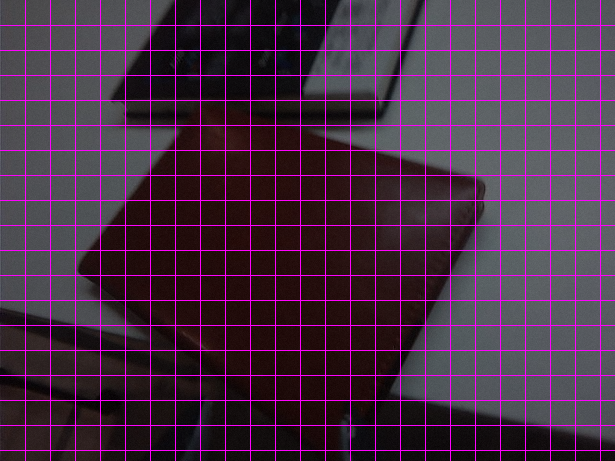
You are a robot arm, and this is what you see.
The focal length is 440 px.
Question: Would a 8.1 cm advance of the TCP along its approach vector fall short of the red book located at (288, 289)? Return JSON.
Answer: {"result": true}

